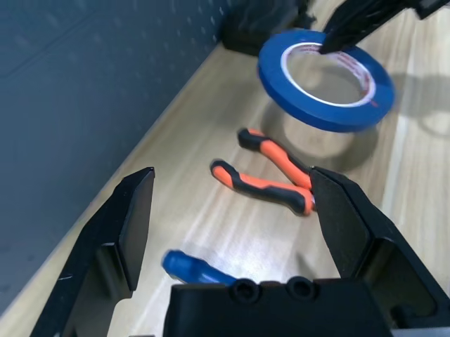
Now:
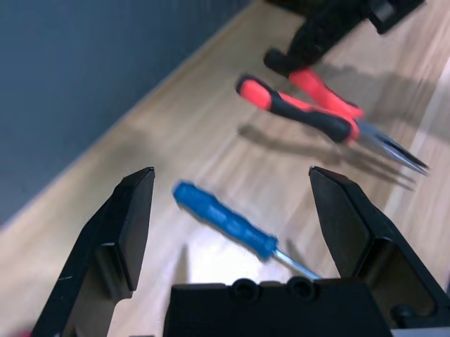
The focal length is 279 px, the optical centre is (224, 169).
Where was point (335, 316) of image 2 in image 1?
on the gripper
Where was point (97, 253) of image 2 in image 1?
on the gripper
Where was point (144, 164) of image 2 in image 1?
hidden
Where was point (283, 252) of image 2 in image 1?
hidden
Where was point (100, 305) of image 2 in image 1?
on the gripper
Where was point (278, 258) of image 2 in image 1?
hidden
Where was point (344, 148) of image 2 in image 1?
hidden
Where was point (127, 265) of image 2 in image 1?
on the gripper
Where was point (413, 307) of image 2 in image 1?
on the gripper
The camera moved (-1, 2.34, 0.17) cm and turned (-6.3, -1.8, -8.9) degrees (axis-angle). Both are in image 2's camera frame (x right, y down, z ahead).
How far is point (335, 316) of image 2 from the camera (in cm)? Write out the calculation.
In image 1: it moves with the camera, so can't triangulate
Depth ≈ 5.6 cm
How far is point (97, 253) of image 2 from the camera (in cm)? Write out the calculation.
In image 1: it moves with the camera, so can't triangulate
Depth ≈ 7.5 cm
